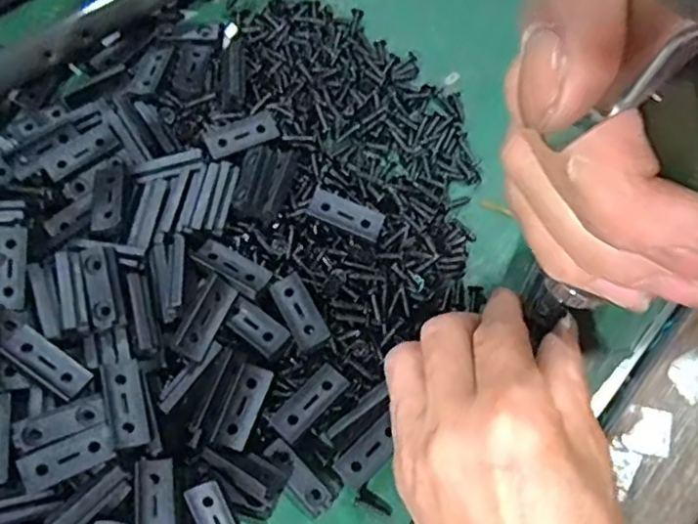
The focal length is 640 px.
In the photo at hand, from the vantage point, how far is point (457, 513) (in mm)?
210

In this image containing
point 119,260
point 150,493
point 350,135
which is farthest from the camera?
point 350,135

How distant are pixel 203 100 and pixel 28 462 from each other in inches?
7.37

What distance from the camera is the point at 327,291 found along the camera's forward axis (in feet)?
0.935

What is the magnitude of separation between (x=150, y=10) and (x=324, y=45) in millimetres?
95

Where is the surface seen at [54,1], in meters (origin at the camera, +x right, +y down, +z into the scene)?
(-0.167, -0.147, 0.361)

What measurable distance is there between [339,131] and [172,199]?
0.092m

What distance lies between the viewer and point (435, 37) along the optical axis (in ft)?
1.169

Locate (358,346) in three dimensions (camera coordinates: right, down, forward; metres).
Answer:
(0.004, 0.037, 0.278)

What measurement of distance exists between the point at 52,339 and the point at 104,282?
0.101 ft

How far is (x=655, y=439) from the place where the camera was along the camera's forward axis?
0.876 ft

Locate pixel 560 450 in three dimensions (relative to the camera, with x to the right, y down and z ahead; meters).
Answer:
(0.066, 0.059, 0.200)

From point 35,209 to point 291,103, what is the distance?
13.3cm

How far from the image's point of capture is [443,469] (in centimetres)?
21.0

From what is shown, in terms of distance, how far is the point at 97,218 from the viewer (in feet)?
0.925

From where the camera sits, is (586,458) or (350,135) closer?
(586,458)

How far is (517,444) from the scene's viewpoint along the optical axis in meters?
0.197

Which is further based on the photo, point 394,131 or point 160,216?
point 394,131

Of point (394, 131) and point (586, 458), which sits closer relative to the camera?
point (586, 458)

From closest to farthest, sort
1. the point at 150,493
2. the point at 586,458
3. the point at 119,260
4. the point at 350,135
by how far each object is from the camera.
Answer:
the point at 586,458
the point at 150,493
the point at 119,260
the point at 350,135

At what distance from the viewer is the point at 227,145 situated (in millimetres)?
308

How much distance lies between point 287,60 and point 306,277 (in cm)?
12.7

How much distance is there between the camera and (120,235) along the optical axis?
28.2 cm
